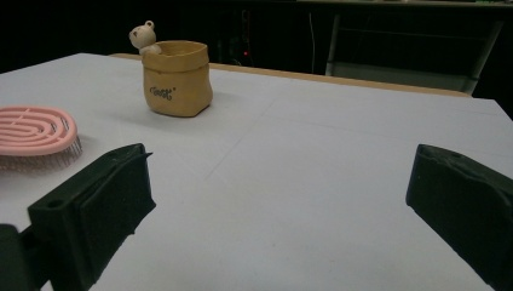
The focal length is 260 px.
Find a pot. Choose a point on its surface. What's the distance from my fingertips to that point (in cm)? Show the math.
Where the fingertips would meet: pixel (276, 160), depth ≈ 11.2 cm
Pot: pixel (177, 79), depth ≈ 29.8 cm
Ahead = object depth - fingertip depth = 29.8 - 11.2 = 18.6 cm
Right of the fingertips ≈ -9.8 cm
Down from the fingertips ≈ -8.1 cm
Straight-line distance = √(ahead² + right² + down²) = √(18.6² + (-9.8)² + (-8.1)²) = 22.5 cm
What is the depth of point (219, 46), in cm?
175.2
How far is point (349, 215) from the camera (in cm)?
19.2
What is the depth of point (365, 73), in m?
1.65
